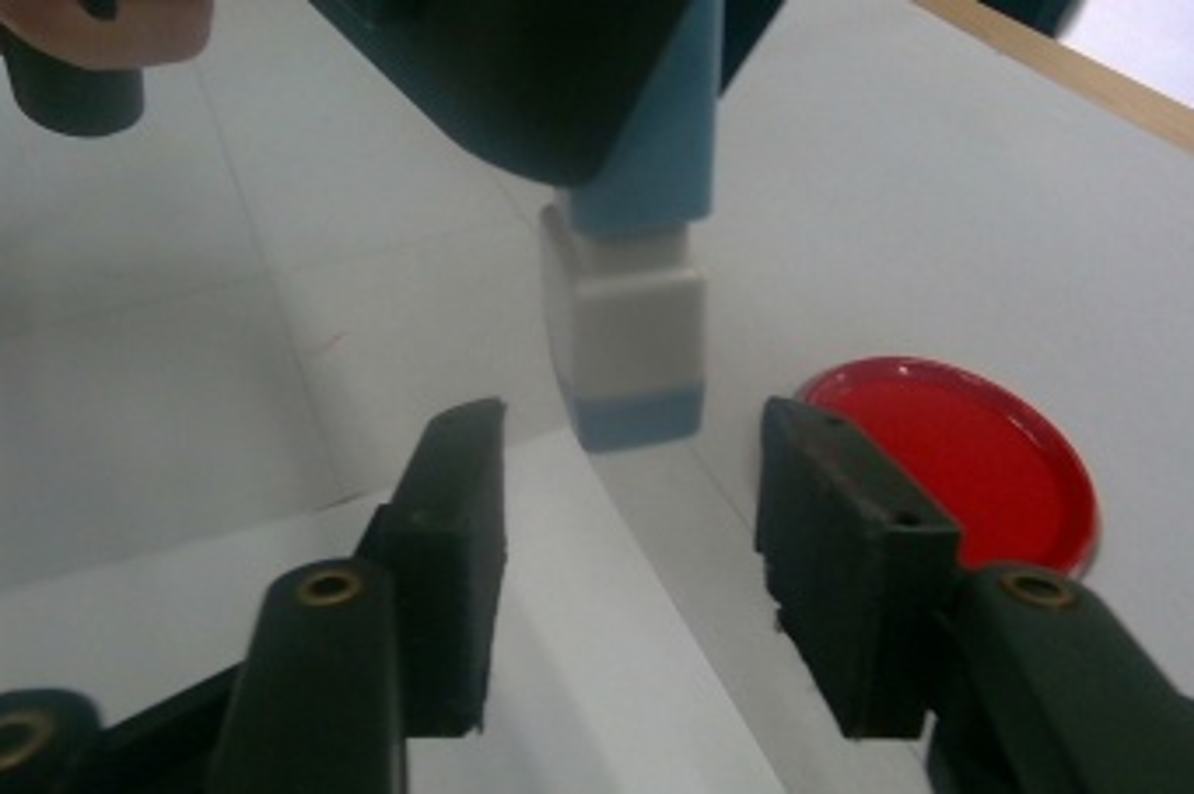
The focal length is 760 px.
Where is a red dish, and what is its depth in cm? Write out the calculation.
Position in the image: (971, 442)
Endpoints: (876, 357), (1079, 569)
Size in the image = √((1079 − 876)² + (569 − 357)²) = 294 px
Actual size ≈ 7.3 cm
Distance = focal length × actual size / size in the image = 760 × 7.3 / 294 = 18.9 cm
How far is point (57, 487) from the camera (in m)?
0.193
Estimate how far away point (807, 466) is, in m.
0.086
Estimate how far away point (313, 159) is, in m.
0.300
